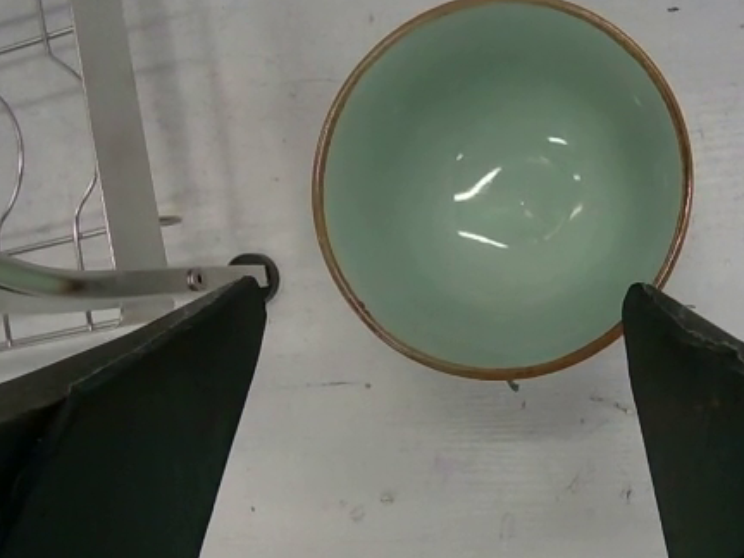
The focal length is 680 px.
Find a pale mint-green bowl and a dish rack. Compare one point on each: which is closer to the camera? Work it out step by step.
Pale mint-green bowl: pixel (505, 176), depth: about 28.0 cm
Dish rack: pixel (42, 293), depth: about 17.1 cm
Compare the depths: 17.1 < 28.0
Answer: dish rack
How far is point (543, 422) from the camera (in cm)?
27.6
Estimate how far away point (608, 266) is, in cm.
23.2
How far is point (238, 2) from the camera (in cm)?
30.5
